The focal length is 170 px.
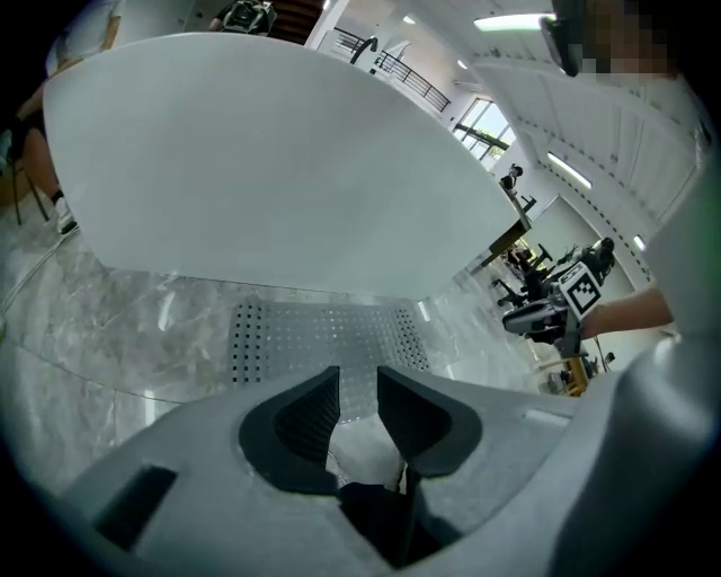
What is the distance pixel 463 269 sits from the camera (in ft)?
4.86

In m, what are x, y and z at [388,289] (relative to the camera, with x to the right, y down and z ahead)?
(0.112, 0.012, 0.694)

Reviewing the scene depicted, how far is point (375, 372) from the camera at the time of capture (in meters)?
0.52

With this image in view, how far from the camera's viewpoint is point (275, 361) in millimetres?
404

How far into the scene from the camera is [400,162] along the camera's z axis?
28.4 centimetres

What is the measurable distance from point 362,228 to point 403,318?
17.91 inches

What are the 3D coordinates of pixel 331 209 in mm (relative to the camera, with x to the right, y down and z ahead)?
(-62, -167, 347)

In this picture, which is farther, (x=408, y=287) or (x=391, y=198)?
(x=408, y=287)

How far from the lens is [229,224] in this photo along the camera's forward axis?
312mm

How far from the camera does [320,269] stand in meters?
0.51

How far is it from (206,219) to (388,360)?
65.3 cm

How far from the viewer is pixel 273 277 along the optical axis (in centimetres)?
49.1

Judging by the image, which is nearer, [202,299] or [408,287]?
[202,299]

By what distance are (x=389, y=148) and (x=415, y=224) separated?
0.21 metres

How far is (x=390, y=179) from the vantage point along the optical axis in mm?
312

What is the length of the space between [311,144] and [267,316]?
1.448 feet

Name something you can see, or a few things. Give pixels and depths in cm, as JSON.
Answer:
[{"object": "white bathtub", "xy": [281, 159], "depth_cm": 23.8}, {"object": "mat", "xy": [326, 339], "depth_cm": 50.9}]

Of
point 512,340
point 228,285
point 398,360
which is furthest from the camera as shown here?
point 512,340
